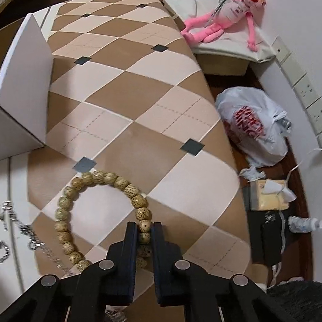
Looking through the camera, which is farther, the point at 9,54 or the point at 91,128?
the point at 91,128

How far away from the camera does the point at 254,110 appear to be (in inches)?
19.21

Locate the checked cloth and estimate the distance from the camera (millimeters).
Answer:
(133, 100), 156 millimeters

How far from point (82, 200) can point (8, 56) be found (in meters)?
0.12

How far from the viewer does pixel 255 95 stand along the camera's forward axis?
0.56m

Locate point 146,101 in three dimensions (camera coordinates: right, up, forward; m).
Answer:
(-0.012, 0.051, 0.156)

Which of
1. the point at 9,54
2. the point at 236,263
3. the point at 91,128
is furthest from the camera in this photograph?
the point at 91,128

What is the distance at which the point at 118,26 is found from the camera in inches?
7.60

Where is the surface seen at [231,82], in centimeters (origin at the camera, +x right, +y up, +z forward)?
(29.8, 33.2, 70.3)

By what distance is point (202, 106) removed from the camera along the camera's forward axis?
0.16 m

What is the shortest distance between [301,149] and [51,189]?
0.71 metres

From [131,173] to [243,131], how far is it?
47.2cm

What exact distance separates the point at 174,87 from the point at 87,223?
136mm

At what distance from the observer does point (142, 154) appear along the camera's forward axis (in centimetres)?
14.1

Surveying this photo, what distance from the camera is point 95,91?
0.516 ft

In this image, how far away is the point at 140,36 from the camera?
18.7cm

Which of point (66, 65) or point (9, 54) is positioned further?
point (66, 65)

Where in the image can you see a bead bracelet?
(96,213)

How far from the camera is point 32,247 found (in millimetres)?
112
